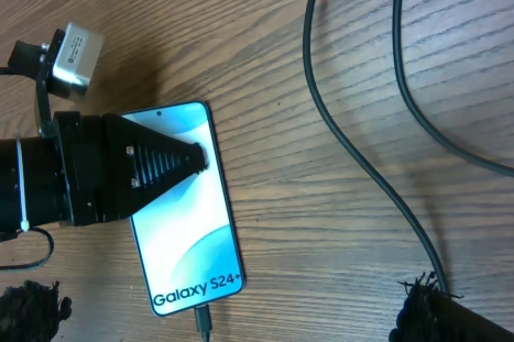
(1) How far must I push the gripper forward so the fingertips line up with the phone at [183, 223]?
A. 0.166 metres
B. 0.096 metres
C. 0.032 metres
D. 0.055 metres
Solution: A
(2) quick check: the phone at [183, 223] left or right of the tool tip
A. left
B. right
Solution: A
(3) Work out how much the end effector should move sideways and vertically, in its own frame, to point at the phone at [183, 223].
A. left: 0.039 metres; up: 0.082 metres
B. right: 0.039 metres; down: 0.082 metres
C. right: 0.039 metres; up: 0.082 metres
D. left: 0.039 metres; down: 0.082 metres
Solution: D
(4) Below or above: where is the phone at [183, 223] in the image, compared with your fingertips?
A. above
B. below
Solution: A
